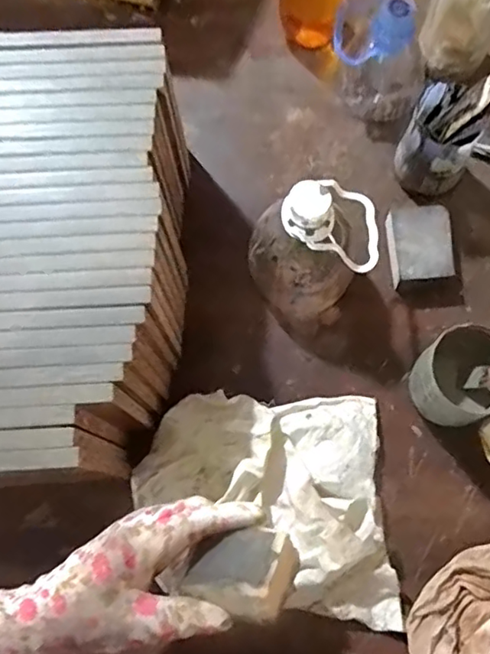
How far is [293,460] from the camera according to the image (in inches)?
17.66

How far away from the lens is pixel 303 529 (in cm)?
41.7

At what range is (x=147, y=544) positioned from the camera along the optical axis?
1.071ft

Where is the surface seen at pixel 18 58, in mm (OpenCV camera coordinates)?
(-161, -191, 440)

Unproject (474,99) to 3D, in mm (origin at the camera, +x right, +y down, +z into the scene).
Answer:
(188, -184, 473)

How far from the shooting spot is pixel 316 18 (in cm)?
56.7

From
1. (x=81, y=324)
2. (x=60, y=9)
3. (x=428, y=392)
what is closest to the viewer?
(x=81, y=324)

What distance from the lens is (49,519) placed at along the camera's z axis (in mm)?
466

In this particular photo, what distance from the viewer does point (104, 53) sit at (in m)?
0.435

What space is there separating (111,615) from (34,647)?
4.5cm

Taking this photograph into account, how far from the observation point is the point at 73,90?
43.1cm

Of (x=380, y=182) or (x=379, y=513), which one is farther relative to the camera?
(x=380, y=182)

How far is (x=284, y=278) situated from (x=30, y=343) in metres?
0.192

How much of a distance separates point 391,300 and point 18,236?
0.306 metres

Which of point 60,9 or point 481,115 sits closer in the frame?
point 481,115

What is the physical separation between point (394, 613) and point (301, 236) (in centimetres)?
30.0

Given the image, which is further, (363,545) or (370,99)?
(370,99)

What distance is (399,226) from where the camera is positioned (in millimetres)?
508

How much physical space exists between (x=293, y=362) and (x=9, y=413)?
234 millimetres

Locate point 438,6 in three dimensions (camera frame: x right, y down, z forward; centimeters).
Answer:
(17.6, -28.7, 53.1)

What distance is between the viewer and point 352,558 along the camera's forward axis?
15.85 inches

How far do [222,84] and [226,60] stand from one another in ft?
0.080

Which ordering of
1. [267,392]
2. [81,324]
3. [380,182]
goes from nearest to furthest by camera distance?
[81,324] → [267,392] → [380,182]
